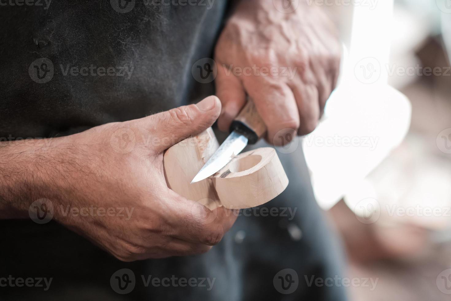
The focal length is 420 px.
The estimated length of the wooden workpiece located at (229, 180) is 0.095 m.
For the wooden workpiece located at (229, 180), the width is 0.058 m.
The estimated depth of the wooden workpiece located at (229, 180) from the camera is 0.308 m.
